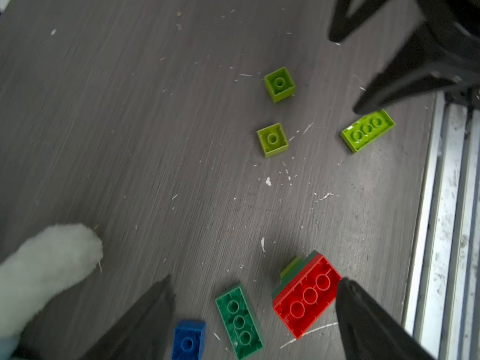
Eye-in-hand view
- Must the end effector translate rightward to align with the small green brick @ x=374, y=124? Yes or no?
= Yes.
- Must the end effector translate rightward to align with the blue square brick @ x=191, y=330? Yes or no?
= No.
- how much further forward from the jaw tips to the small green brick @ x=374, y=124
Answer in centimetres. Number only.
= 23
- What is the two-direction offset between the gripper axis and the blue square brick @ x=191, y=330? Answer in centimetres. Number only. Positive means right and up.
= (-7, -18)
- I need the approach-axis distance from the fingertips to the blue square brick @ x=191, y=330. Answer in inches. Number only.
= 4
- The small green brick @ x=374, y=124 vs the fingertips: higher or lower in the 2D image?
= Higher.
